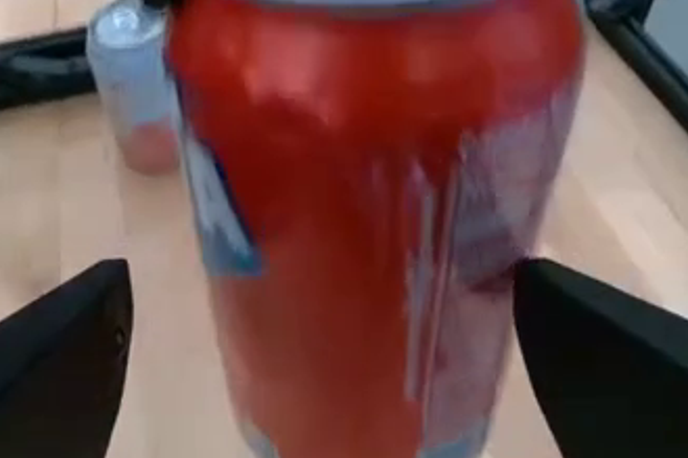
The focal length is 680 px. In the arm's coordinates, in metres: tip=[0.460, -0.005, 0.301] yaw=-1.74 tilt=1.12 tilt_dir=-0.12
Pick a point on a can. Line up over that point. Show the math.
Can: at (377, 168)
Where the gripper would land: (328, 304)
Offset right in the picture ≈ 0.006 m
Offset up in the picture ≈ -0.002 m
Picture right, in the arm's axes = (cos(yaw), sin(yaw)) = (cos(-1.74), sin(-1.74)) = (-0.168, -0.986)
Picture up, in the arm's axes = (-sin(yaw), cos(yaw)) = (0.986, -0.168)
Move = offset right × picture right + offset up × picture up = 0.006 × (-0.168, -0.986) + (-0.002) × (0.986, -0.168) = (-0.003, -0.006) m
New position = tip + move = (0.460, -0.005) + (-0.003, -0.006) = (0.457, -0.011) m
Length of the move = √((-0.003)² + (-0.006)²) = 0.007 m
Lined up before the move (within 0.02 m)? 0.007 < 0.02, so yes
